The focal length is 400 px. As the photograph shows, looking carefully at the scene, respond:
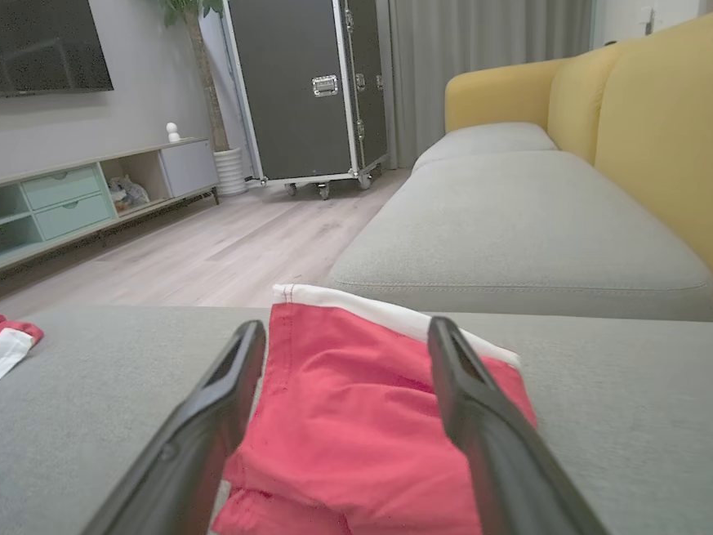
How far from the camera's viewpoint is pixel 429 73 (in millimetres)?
3344

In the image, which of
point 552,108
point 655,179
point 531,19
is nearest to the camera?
point 655,179

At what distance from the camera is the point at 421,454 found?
0.628 feet

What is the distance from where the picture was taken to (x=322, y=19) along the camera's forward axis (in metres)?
2.374

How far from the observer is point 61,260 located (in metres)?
2.192

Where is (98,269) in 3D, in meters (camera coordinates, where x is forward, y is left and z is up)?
(1.969, 1.298, -0.007)

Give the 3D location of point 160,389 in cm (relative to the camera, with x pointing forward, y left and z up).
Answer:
(32.6, 16.6, -10.3)

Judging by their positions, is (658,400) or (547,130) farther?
(547,130)

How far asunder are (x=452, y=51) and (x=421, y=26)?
1.017ft

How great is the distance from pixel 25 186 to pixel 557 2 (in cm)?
350.6

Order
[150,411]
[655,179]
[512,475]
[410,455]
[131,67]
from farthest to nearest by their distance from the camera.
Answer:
[131,67]
[655,179]
[150,411]
[410,455]
[512,475]

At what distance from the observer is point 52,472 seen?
0.254 m

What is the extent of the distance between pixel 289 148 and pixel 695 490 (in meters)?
2.739

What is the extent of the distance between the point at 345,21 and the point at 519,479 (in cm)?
275.5

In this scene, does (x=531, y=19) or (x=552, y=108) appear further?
(x=531, y=19)

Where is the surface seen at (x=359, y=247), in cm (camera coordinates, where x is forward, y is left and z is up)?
(71.9, -0.5, 3.5)

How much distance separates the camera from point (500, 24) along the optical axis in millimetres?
3114

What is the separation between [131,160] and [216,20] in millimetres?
1678

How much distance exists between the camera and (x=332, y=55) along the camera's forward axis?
2.435 metres

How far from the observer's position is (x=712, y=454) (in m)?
0.220

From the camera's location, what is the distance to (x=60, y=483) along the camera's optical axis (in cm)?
24.4

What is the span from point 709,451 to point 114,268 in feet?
7.262

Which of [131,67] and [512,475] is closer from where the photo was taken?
[512,475]
